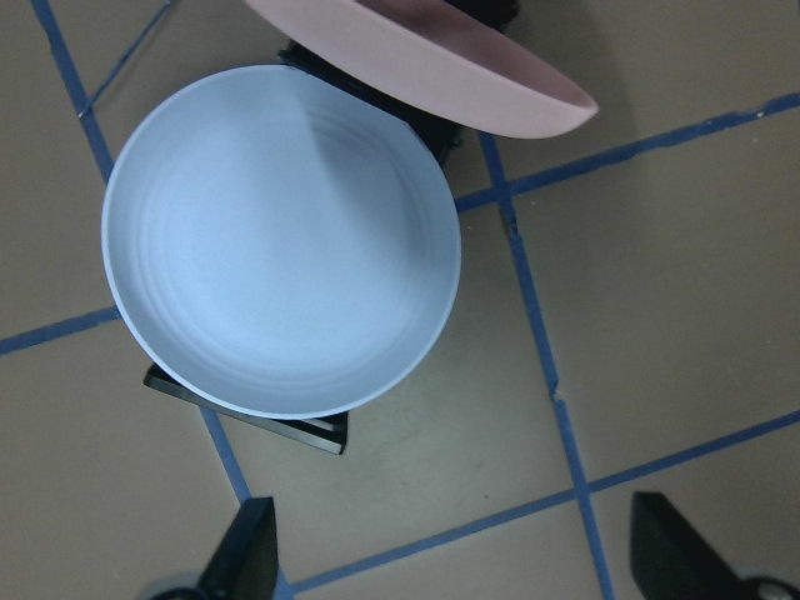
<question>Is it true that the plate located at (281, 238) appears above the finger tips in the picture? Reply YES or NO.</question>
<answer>YES</answer>
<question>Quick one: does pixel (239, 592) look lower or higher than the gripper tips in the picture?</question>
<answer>lower</answer>
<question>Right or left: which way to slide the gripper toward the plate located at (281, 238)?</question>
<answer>left</answer>
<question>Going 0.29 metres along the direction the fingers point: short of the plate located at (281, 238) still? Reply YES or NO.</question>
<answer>NO</answer>
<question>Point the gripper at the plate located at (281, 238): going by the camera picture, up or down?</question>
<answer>up</answer>
